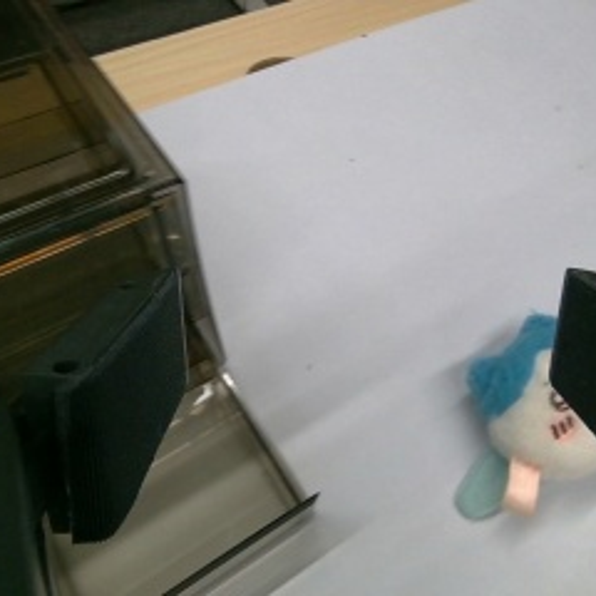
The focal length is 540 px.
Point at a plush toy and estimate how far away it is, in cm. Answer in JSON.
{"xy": [545, 445], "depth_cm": 18.4}
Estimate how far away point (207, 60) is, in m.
0.372
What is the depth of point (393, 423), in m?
0.213
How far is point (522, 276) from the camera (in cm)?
25.8
